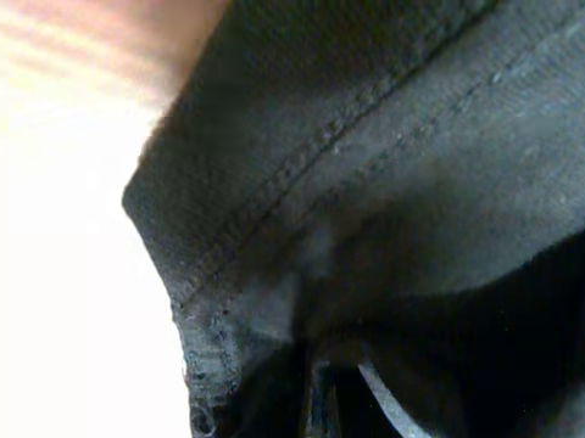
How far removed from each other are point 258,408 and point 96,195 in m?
0.045

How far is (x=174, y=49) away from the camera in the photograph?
0.173 ft

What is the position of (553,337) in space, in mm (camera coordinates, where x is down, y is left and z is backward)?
(33, -72, -102)

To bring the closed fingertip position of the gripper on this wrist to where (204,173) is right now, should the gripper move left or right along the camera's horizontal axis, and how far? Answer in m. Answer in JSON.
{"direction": "left", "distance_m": 0.022}

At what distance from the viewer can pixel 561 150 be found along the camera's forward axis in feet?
0.249

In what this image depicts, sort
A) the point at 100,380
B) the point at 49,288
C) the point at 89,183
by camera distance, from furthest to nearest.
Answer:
the point at 100,380
the point at 49,288
the point at 89,183

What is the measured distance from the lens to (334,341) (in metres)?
0.097

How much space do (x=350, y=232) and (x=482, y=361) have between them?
0.057 m

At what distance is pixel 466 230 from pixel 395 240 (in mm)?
16

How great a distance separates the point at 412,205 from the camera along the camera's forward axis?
83 millimetres

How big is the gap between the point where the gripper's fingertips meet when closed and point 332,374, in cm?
2.1

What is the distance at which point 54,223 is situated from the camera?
7.6 centimetres

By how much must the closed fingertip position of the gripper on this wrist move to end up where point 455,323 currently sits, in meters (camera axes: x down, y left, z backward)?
(-0.007, -0.036, -0.005)

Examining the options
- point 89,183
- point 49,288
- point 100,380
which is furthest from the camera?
point 100,380

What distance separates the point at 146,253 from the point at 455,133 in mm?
66

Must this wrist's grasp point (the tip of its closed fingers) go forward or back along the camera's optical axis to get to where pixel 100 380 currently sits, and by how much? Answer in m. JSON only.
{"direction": "forward", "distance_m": 0.024}

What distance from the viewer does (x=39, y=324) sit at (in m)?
0.100

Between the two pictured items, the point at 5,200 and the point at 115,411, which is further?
the point at 115,411

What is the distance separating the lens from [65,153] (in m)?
0.064

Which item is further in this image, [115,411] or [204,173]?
[115,411]

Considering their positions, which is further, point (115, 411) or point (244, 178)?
point (115, 411)

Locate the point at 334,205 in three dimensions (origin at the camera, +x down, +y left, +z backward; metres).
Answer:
(-0.003, -0.009, -0.081)

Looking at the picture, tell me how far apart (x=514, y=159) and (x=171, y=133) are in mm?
66

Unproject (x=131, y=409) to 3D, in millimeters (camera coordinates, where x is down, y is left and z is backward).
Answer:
(63, 53, -133)

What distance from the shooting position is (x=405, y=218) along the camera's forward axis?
3.34 inches

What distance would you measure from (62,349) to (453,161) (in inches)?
4.24

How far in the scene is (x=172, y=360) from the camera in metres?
0.107
